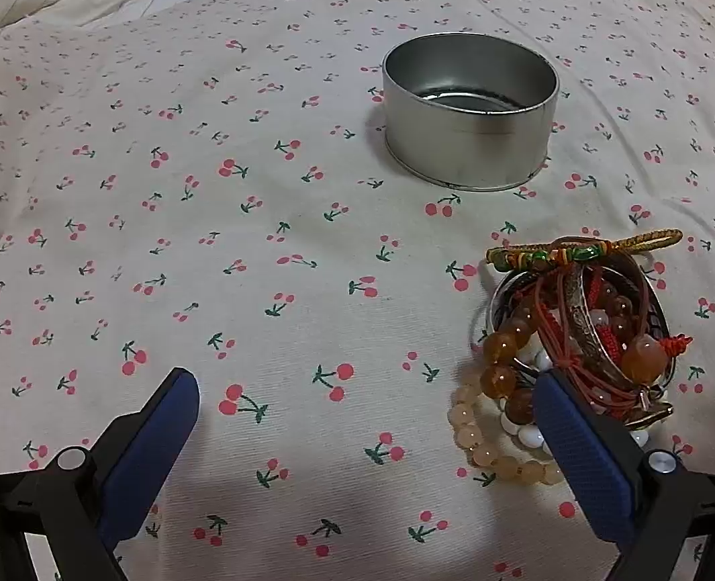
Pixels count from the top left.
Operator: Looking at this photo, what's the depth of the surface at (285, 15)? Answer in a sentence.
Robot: The camera is separated from the surface at (285, 15) by 34.4 centimetres.
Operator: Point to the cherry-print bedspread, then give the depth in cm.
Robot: (164, 223), 22.1 centimetres
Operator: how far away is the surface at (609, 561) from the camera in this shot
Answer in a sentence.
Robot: The camera is separated from the surface at (609, 561) by 9.4 centimetres.
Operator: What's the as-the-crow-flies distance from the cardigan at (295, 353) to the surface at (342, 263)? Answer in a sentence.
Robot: The camera can't see the cardigan from here.
